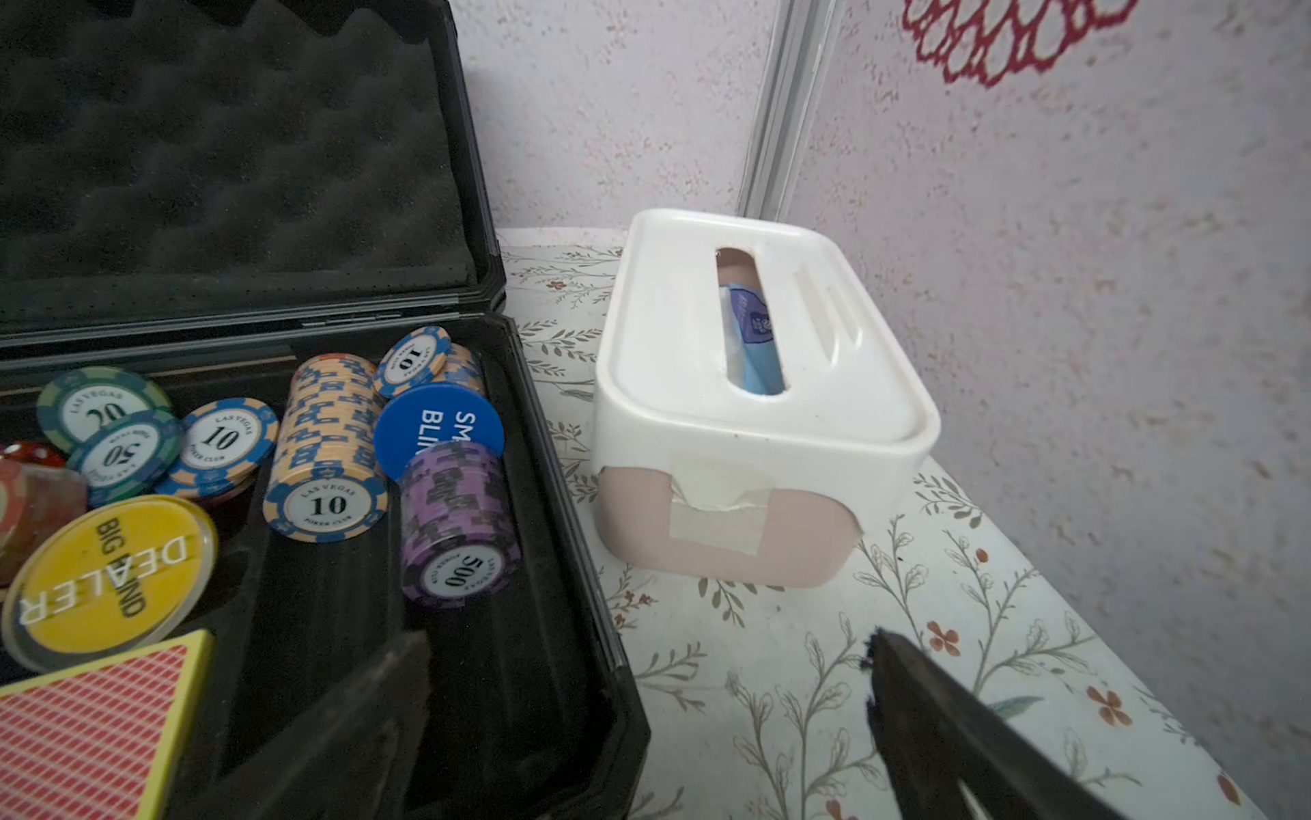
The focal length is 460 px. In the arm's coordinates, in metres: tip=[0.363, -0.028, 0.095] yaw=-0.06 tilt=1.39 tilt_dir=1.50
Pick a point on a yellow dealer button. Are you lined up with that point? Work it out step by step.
Yellow dealer button: at (111, 582)
Where the gripper would land if it went straight down: (641, 734)
Gap right in the picture ≈ -0.171 m
Gap up in the picture ≈ 0.037 m
Picture right, in the arm's axes = (cos(yaw), sin(yaw)) = (cos(-0.06), sin(-0.06)) = (0.998, -0.060)
Picture up, in the arm's axes = (-sin(yaw), cos(yaw)) = (0.060, 0.998)
Move = gap right · picture right + gap up · picture up = -0.171 · (0.998, -0.060) + 0.037 · (0.060, 0.998) = (-0.168, 0.047) m
New position = tip + move = (0.363, -0.028) + (-0.168, 0.047) = (0.195, 0.019) m
Length of the move = √((-0.168)² + 0.047²) = 0.174 m
Lined up (within 0.02 m)? 0.174 ≥ 0.02, so no
